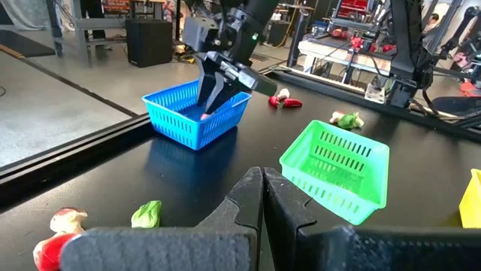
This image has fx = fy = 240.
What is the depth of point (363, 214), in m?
0.24
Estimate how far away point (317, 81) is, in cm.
74.5
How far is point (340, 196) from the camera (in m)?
0.24
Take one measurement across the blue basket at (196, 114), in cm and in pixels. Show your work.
Real size ≈ 16.3 cm
Edges: (154, 128), (250, 97)
Size in the image = √((250 - 154)² + (128 - 97)²) = 101 px
